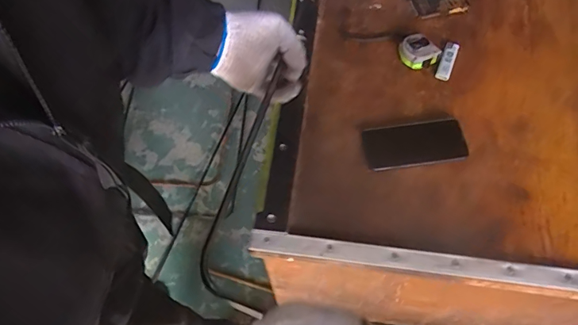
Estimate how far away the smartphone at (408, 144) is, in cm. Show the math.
Edges: (363, 151), (464, 138)
Physical size parallel to the image plane ≈ 16.1 cm
Size in the image = √((464 − 363)² + (151 − 138)²) = 102 px
Focal length ≈ 450 px
Distance from the camera = focal length × physical size ÷ size in the image = 450 × 16.1 ÷ 102 = 71.0 cm
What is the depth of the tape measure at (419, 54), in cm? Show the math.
Edges: (404, 38), (434, 64)
Physical size parallel to the image plane ≈ 6.9 cm
Size in the image = √((434 − 404)² + (64 − 38)²) = 40 px
Distance from the camera = focal length × physical size ÷ size in the image = 450 × 6.9 ÷ 40 = 77.6 cm
